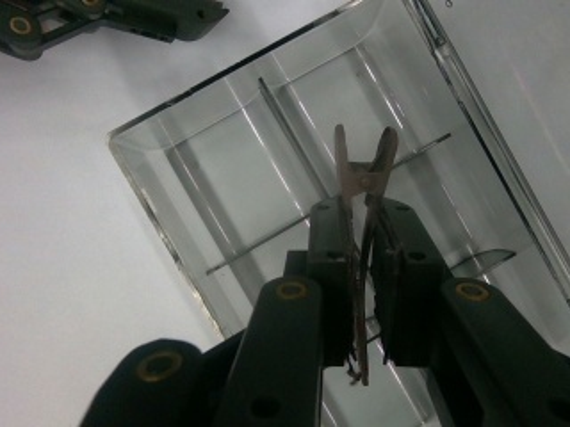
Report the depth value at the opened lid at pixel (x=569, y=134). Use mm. Looks like 182 millimeters.
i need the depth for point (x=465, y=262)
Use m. Looks like 0.182 meters.
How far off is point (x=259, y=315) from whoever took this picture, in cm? 6.6 centimeters from the camera.
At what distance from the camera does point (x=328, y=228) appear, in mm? Close to 90 millimeters.
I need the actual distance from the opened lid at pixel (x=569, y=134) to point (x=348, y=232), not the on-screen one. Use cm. Somewhere around 16.5 centimeters.
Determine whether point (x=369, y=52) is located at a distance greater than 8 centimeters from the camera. Yep.
